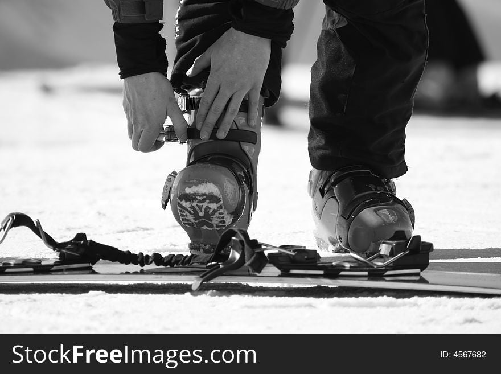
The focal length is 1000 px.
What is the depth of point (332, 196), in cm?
165.7
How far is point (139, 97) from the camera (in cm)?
155.1
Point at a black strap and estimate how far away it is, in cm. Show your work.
Position in the image: (196, 135)
Edge pixels: (160, 133), (256, 136)
Size in the image = √((256 - 160)² + (136 - 133)²) = 96 px
True size ≈ 15.9 cm
Depth = focal length × true size / size in the image = 1000 × 15.9 / 96 = 165.6 cm
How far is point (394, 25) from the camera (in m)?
1.648
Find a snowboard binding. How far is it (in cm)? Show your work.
Position in the image: (313, 262)
Edge pixels: (214, 257), (427, 259)
Size in the image = √((427 - 214)² + (259 - 257)²) = 213 px
True size ≈ 29.4 cm
Depth = focal length × true size / size in the image = 1000 × 29.4 / 213 = 138.0 cm
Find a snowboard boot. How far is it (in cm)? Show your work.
Position in the image: (216, 180)
Edge pixels: (197, 254), (244, 100)
Size in the image = √((244 - 197)² + (254 - 100)²) = 161 px
True size ≈ 25.3 cm
Depth = focal length × true size / size in the image = 1000 × 25.3 / 161 = 157.1 cm
